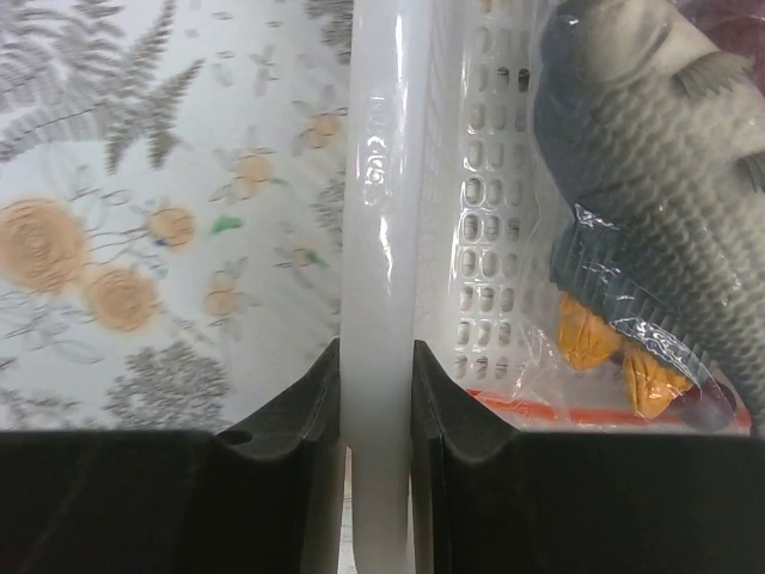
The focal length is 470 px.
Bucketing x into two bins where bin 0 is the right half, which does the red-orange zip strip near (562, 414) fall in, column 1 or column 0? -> column 0
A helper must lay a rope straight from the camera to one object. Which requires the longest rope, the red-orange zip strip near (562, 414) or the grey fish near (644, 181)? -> the red-orange zip strip
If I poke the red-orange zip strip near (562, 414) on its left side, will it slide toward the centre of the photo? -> no
